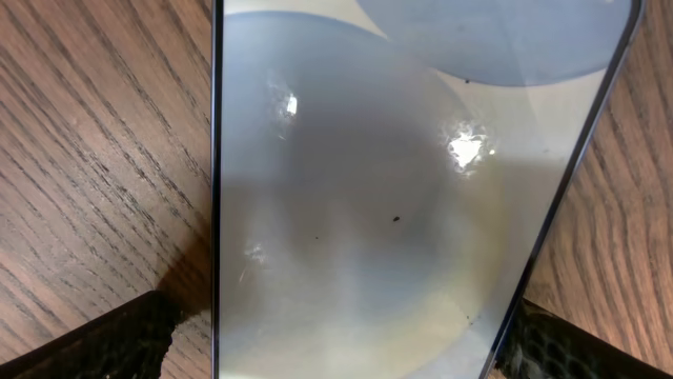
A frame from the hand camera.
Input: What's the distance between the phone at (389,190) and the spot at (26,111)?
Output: 88 mm.
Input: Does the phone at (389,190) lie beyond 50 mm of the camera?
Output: Yes.
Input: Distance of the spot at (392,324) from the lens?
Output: 97 mm.
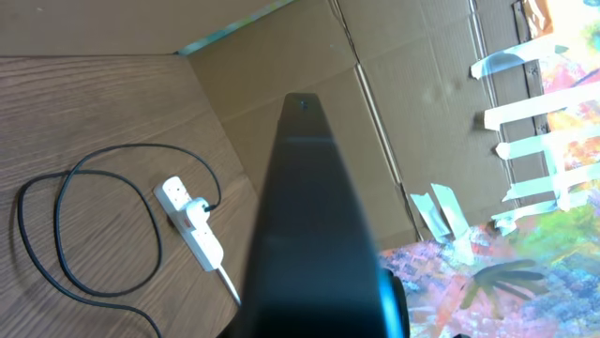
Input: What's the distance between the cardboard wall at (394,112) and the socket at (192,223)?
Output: 618 mm.
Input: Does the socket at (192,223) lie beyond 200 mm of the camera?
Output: Yes.
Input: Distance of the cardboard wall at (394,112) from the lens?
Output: 871 mm.
